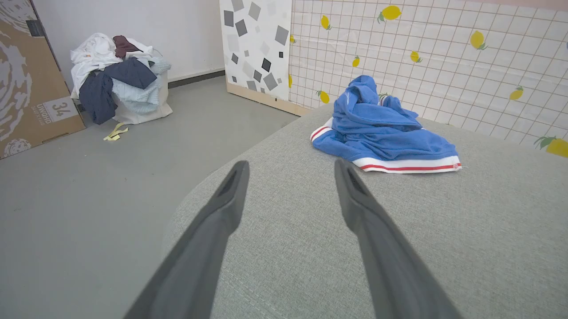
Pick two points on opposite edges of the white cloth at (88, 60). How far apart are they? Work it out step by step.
True size ≈ 26.2 cm
Endpoints: (71, 75), (113, 42)
Size in the image = √((113 − 71)² + (75 − 42)²) = 53 px
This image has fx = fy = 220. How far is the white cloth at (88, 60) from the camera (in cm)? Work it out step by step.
Distance = focal length × true size / size in the image = 220 × 26.2 / 53 = 108.8 cm
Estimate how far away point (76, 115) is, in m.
1.09
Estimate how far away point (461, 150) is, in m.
0.35
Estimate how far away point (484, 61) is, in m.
0.70
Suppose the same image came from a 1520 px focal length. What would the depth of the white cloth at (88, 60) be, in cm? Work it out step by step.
Distance = focal length × true size / size in the image = 1520 × 26.2 / 53 = 751.4 cm
